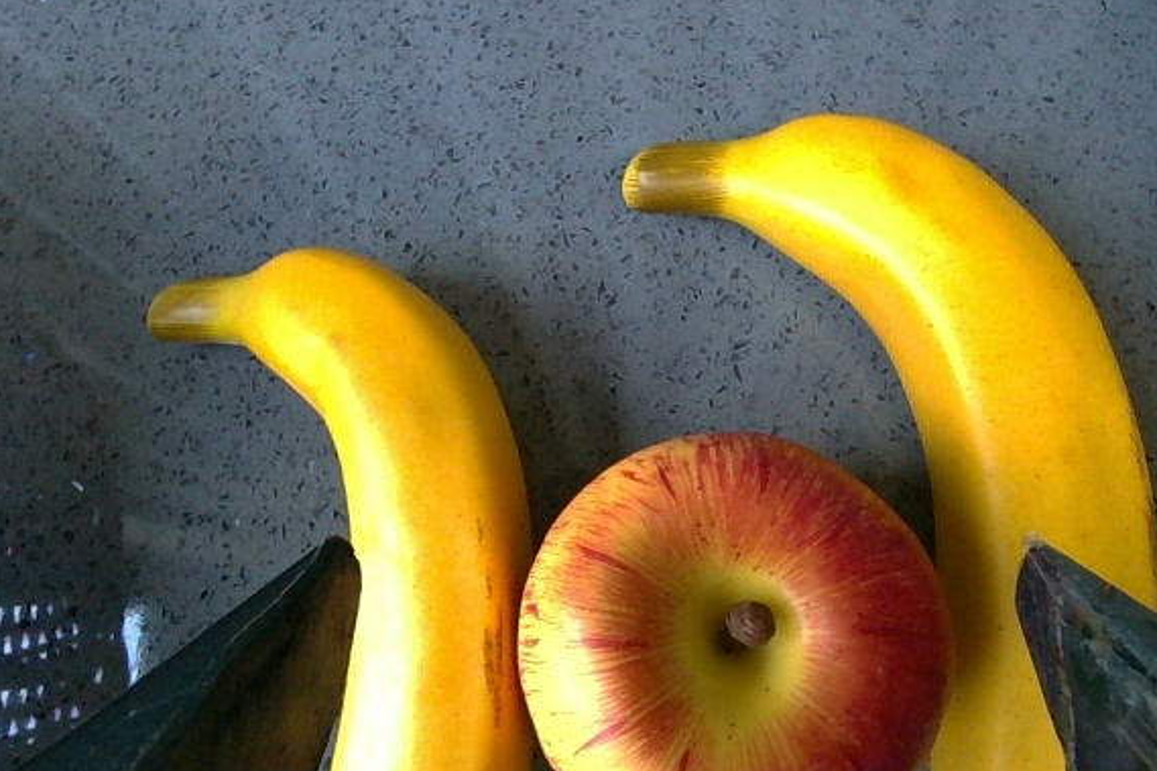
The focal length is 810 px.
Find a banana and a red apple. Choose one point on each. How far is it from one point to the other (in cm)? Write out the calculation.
Banana: pixel (981, 312), depth ≈ 16.3 cm
Red apple: pixel (737, 637), depth ≈ 12.0 cm
Gap across the image ≈ 7.7 cm
Depth gap = 16.3 − 12.0 = 4.3 cm
Total distance = √(gap across the image² + depth gap²) = √(7.7² + 4.3²) = 8.8 cm
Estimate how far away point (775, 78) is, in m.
0.227
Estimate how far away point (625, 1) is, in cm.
23.9
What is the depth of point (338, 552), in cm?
9.5
